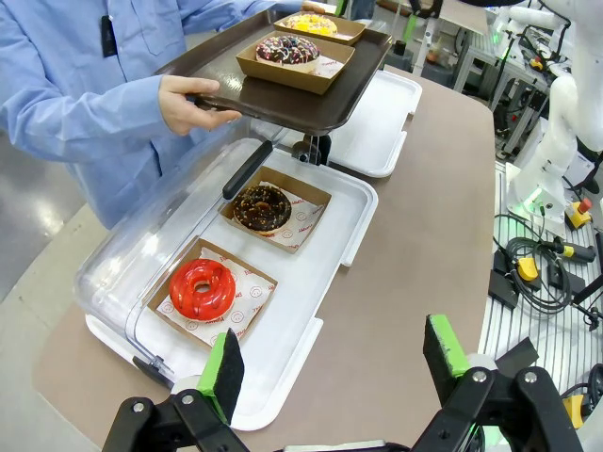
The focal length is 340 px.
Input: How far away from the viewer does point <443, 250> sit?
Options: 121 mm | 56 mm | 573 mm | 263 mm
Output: 573 mm
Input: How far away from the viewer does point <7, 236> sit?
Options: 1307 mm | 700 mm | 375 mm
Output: 1307 mm
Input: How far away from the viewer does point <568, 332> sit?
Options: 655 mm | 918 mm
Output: 655 mm
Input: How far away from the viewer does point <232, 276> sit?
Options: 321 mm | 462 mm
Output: 462 mm
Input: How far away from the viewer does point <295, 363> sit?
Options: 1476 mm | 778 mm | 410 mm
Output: 410 mm
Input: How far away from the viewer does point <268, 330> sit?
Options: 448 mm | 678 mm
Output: 448 mm
